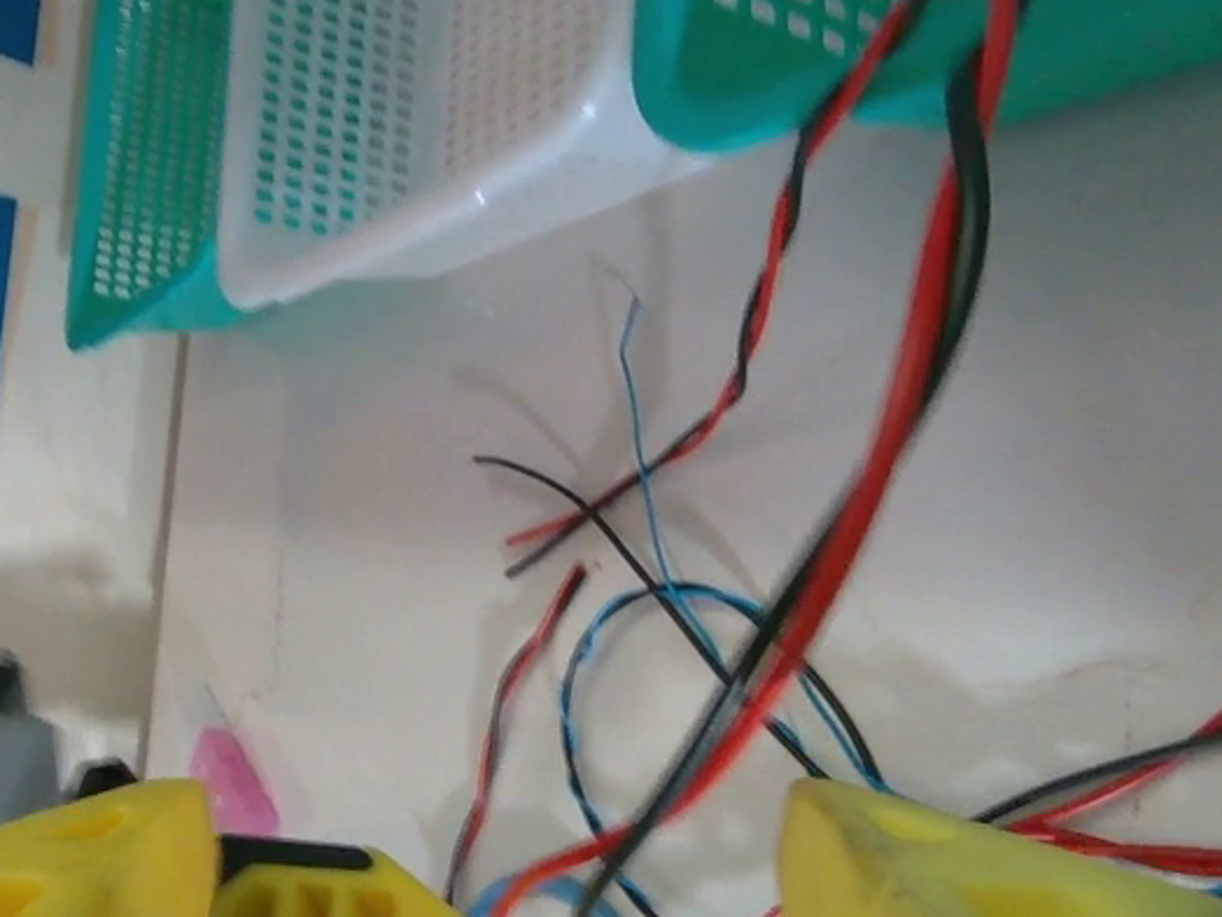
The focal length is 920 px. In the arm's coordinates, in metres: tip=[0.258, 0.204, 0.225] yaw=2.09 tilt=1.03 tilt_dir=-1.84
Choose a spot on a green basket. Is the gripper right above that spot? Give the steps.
Green basket: at (752, 24)
Spot straight below the gripper: (1137, 735)
Error right in the picture ≈ -0.048 m
Error up in the picture ≈ 0.188 m
Picture right, in the arm's axes = (cos(yaw), sin(yaw)) = (cos(2.09), sin(2.09)) = (-0.496, 0.868)
Picture up, in the arm's axes = (-sin(yaw), cos(yaw)) = (-0.868, -0.496)
Move = error right × picture right + error up × picture up = -0.048 × (-0.496, 0.868) + 0.188 × (-0.868, -0.496) = (-0.139, -0.135) m
Target = tip + move = (0.258, 0.204) + (-0.139, -0.135) = (0.119, 0.069) m
Length of the move = √((-0.139)² + (-0.135)²) = 0.194 m
Lined up (within 0.02 m)? 0.194 ≥ 0.02, so no
